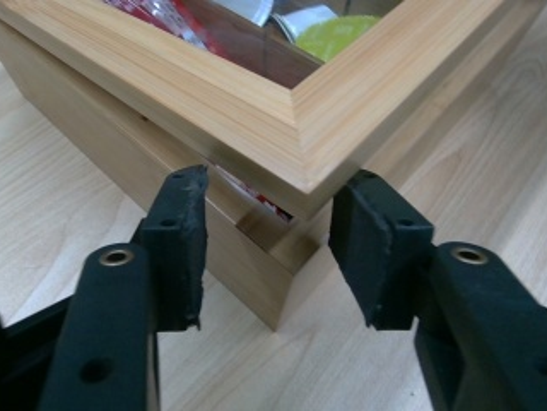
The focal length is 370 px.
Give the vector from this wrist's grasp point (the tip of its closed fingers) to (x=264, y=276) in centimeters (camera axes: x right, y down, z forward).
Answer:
(-0.4, 1.7, 0.8)

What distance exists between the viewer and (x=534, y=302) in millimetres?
65

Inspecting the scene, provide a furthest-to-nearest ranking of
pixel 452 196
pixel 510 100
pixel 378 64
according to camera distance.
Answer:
pixel 510 100, pixel 452 196, pixel 378 64

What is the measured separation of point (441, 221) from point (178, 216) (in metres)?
0.172

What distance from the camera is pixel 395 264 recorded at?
80mm

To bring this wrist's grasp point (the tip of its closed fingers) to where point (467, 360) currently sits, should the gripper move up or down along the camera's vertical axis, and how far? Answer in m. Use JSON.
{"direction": "down", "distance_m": 0.018}

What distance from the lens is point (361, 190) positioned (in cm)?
9.3

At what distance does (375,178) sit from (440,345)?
0.042 meters

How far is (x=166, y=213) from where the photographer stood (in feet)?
0.265

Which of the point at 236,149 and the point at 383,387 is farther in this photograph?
the point at 383,387

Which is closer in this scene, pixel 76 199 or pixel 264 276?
pixel 264 276

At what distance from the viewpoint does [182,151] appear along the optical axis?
0.410 feet

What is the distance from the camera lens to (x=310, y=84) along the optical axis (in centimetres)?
10.0

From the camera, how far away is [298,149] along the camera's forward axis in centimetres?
8.9

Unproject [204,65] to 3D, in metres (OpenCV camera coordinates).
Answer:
(-0.020, -0.040, 0.105)

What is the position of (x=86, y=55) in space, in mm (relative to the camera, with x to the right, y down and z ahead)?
(-60, -48, 113)

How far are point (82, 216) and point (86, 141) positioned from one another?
0.135ft

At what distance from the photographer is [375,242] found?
83 mm

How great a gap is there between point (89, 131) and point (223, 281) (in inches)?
3.88

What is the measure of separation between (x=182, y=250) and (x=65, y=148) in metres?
0.182

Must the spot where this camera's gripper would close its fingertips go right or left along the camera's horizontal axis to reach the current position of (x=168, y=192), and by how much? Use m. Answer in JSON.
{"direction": "left", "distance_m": 0.027}

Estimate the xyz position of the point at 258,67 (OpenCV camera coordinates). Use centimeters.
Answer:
(-0.7, -6.6, 17.6)

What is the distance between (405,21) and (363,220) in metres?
0.071

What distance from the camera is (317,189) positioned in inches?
3.39

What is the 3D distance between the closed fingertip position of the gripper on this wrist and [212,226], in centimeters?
2.5

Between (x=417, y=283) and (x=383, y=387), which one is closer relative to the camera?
(x=417, y=283)

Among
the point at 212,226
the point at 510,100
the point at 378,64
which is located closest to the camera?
the point at 378,64
